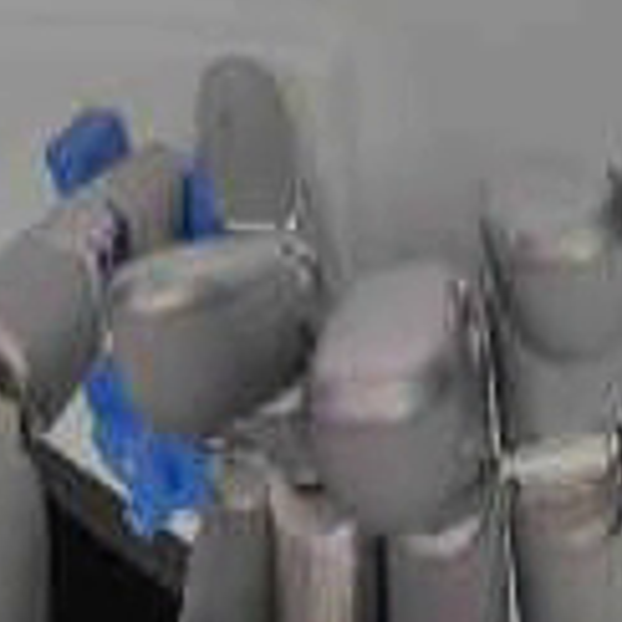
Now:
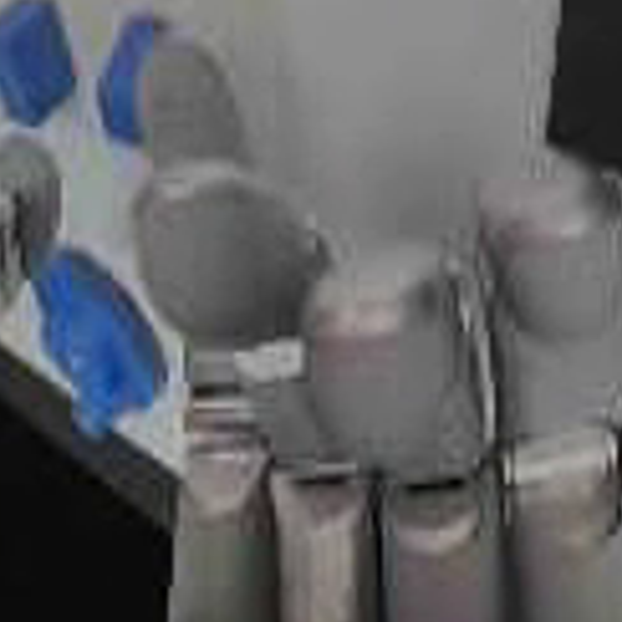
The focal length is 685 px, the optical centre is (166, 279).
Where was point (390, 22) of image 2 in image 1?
[475, 141]
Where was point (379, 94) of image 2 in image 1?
[463, 211]
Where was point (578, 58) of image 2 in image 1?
out of view
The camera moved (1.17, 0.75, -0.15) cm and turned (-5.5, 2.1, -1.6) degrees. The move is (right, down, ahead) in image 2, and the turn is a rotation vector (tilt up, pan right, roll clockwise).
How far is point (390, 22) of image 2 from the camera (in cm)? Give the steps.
Match in image 1: (475, 141)
Lens distortion: too large to triangulate
Depth ≈ 11.4 cm
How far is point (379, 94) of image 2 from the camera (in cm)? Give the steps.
Match in image 1: (463, 211)
Lens distortion: too large to triangulate
Depth ≈ 12.4 cm
